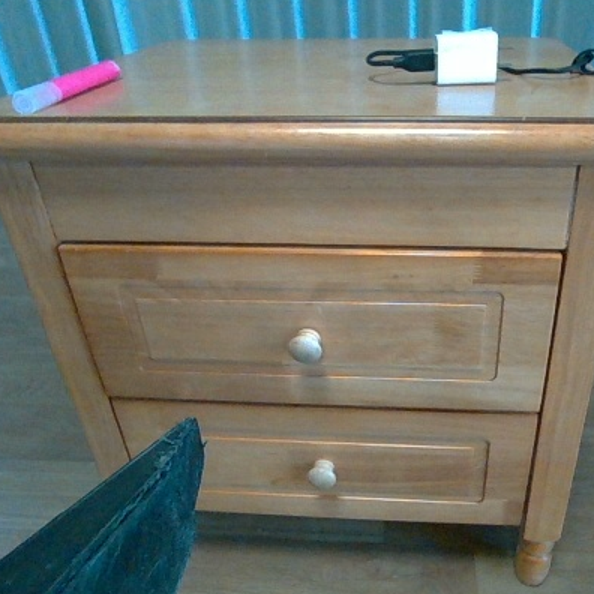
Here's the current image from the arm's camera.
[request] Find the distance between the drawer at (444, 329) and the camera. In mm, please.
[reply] 452 mm, roughly.
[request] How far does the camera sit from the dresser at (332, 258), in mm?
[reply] Around 427 mm.
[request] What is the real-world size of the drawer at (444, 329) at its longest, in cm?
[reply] It measures roughly 36.6 cm.
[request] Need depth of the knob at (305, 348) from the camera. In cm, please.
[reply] The knob at (305, 348) sits about 44.9 cm away.
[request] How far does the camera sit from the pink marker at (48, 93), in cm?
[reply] I'd estimate 42.2 cm.
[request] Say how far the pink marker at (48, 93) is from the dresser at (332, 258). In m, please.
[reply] I'd say 0.234 m.
